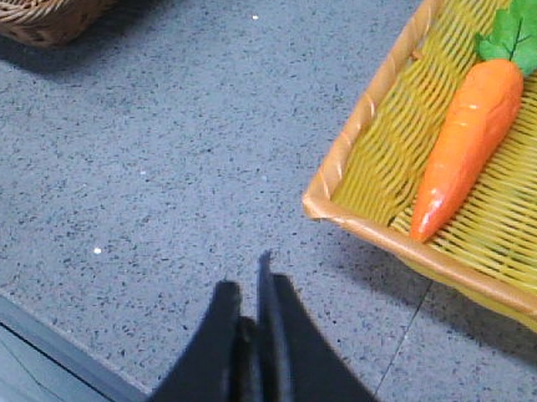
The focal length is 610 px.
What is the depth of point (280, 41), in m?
0.486
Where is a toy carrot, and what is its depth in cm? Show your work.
Pixel: (484, 110)
Endpoints: (452, 99), (510, 126)
Span in the image = √((510 - 452)² + (126 - 99)²) = 64 px
True span ≈ 3.7 cm
Distance from the camera = focal length · true span / span in the image = 610 · 3.7 / 64 = 35.3 cm
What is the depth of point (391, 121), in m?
0.357
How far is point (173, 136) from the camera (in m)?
0.426
